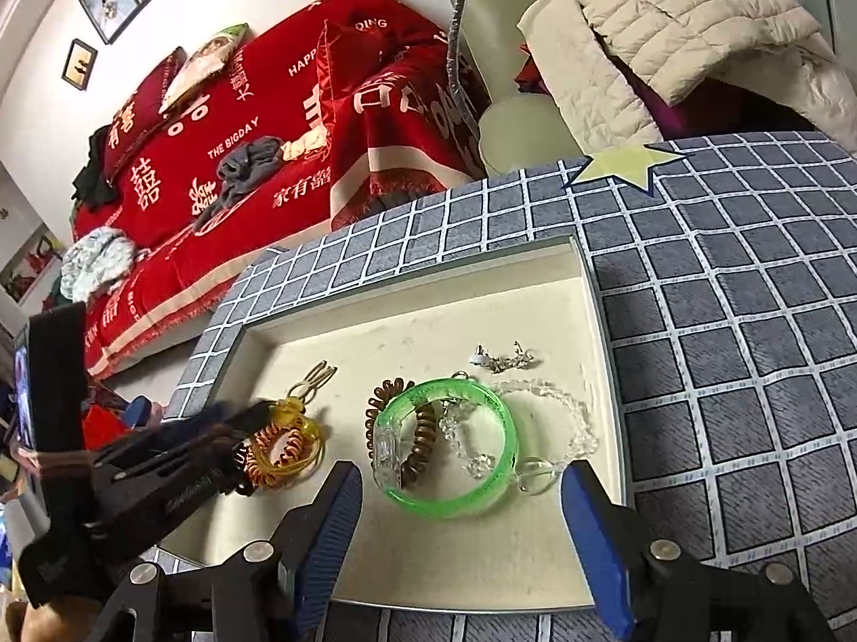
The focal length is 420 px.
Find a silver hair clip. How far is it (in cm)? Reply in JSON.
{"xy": [479, 359], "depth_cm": 24.2}
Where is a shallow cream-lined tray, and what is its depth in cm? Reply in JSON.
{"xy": [416, 326], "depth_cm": 29.6}
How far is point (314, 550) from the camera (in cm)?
7.7
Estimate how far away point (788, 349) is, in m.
0.178
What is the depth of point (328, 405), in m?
0.278
